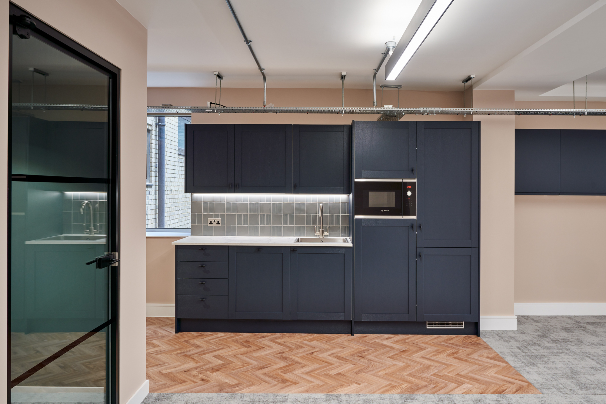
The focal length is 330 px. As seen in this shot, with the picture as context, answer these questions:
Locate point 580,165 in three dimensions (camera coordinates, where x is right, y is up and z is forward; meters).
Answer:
(3.55, 0.47, 4.27)

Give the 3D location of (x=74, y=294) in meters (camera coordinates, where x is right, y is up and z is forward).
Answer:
(-1.32, -0.54, 1.93)

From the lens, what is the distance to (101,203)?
83.4 inches

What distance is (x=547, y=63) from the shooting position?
3.14 meters

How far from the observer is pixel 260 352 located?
10.9 feet

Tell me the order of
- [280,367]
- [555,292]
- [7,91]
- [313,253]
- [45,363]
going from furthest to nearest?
[555,292] → [313,253] → [280,367] → [45,363] → [7,91]

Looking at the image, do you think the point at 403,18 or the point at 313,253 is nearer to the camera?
the point at 403,18

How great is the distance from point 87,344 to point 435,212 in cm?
337

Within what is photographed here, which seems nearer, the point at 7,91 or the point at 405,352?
the point at 7,91

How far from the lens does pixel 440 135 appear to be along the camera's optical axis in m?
3.75

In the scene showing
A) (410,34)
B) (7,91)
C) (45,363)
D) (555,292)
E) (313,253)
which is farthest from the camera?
(555,292)

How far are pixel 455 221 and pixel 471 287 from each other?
2.49ft

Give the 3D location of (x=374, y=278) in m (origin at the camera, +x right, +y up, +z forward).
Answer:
(0.80, -0.86, 3.74)

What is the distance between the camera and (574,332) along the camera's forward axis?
383cm

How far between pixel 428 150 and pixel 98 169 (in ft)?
10.4

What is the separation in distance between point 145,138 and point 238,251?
166cm

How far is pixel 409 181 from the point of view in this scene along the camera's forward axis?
3.75 metres

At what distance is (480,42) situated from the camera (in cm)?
290

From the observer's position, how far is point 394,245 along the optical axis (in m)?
3.74

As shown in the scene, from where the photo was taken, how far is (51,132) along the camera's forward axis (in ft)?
5.69

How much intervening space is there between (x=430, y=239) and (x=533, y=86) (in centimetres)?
216

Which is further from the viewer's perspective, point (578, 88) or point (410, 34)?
point (578, 88)

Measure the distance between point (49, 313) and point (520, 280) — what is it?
5.02 m
